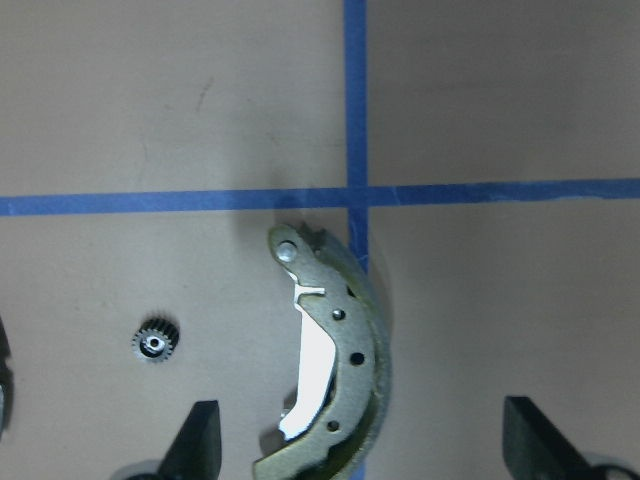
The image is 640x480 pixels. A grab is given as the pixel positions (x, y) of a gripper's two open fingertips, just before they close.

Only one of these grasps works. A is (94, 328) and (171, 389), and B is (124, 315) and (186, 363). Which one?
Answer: B

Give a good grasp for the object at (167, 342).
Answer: [[121, 317], [192, 359]]

